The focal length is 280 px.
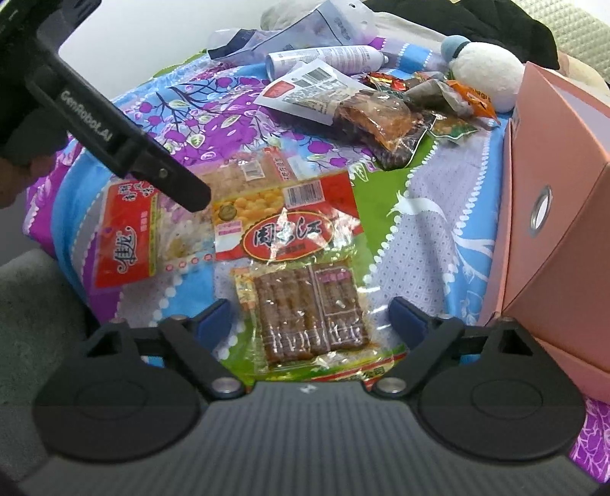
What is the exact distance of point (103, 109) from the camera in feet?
0.27

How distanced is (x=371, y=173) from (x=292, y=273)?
0.395ft

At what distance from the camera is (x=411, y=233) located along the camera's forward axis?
18.9cm

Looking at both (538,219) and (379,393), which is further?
(538,219)

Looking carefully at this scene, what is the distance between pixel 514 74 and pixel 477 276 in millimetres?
362

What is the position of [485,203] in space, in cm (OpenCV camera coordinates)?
(15.1, -2.8, 20.9)

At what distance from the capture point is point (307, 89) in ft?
0.94

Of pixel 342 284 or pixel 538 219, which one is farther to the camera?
pixel 342 284

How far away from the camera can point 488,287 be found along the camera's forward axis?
151 mm

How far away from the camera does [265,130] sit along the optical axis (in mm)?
262

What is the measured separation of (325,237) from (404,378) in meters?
0.13

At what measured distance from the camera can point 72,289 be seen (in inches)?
8.74

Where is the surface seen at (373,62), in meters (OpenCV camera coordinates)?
(0.114, -0.312, 0.432)

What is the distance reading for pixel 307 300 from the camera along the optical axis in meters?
0.15

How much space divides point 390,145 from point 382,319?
16.6 centimetres

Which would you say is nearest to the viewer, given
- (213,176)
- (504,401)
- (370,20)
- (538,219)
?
(504,401)

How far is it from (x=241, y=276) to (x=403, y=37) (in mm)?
615

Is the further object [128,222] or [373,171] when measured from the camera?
[373,171]

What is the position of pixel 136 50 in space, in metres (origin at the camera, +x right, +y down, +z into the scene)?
(-0.715, -0.767, 0.816)

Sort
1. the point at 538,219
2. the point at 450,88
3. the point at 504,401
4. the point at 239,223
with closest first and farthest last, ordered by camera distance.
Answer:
1. the point at 504,401
2. the point at 538,219
3. the point at 239,223
4. the point at 450,88

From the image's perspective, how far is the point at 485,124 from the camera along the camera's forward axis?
12.21 inches

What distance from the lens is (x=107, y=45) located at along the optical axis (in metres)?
0.69

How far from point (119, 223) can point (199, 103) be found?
24.5cm
